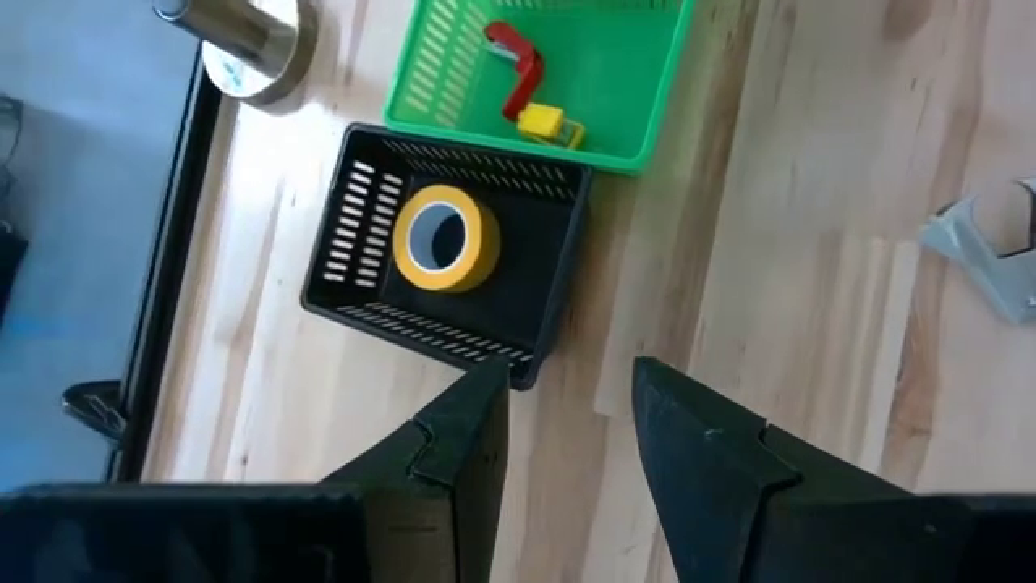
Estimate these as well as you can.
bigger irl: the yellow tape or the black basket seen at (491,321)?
the black basket
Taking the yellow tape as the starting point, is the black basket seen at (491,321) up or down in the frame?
down
